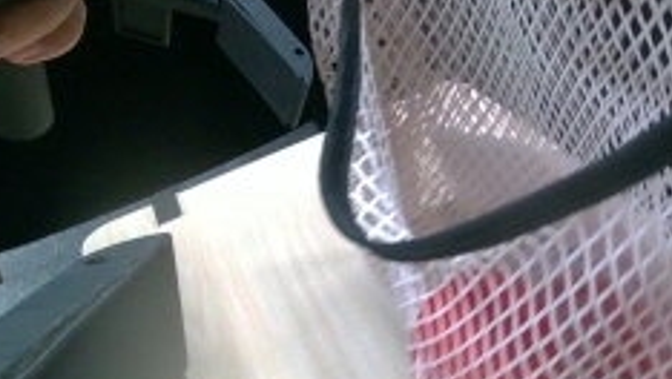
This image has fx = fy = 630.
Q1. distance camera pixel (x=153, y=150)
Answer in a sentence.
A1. Pixel (x=153, y=150) has a depth from the camera of 1.453 metres.

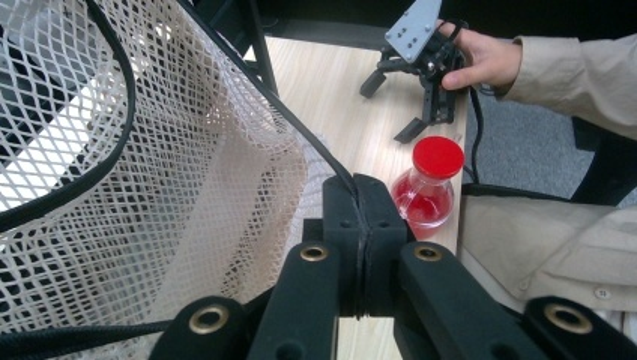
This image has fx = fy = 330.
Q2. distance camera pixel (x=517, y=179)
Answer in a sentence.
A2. Pixel (x=517, y=179) has a depth from the camera of 1.126 metres.

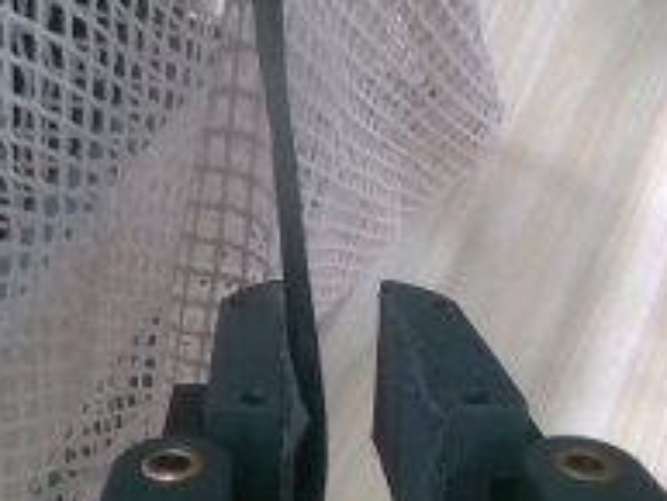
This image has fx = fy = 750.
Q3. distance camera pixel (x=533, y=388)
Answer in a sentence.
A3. Pixel (x=533, y=388) has a depth from the camera of 0.286 metres.

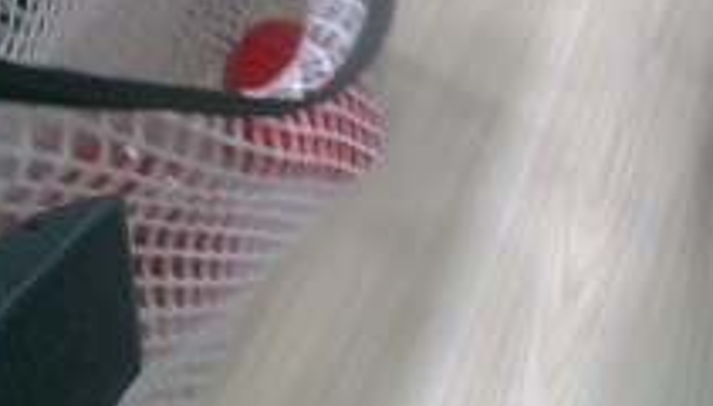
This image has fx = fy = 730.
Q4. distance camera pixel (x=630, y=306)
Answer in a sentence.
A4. Pixel (x=630, y=306) has a depth from the camera of 0.322 metres.

